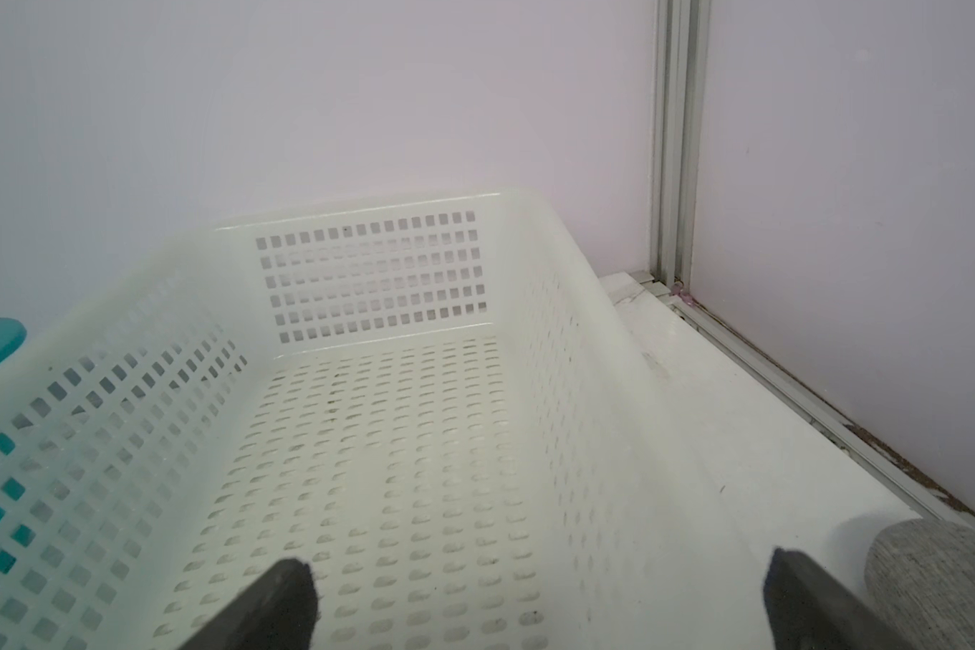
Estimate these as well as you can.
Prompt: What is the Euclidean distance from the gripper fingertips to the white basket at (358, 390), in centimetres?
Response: Around 27 cm.

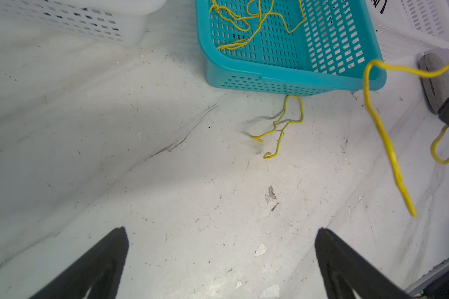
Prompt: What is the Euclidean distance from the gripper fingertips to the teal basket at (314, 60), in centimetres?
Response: Around 35 cm.

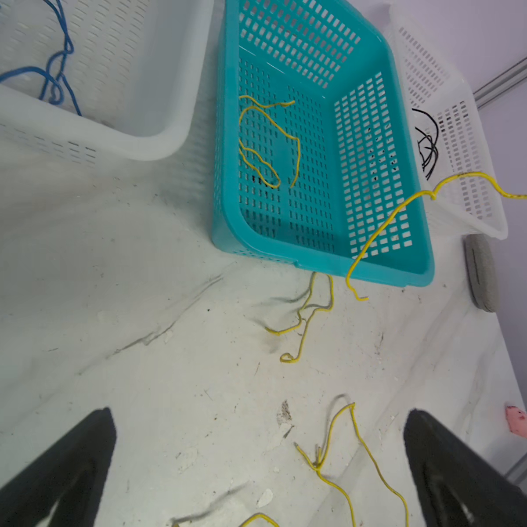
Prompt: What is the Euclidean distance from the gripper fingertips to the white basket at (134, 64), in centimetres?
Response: Around 34 cm.

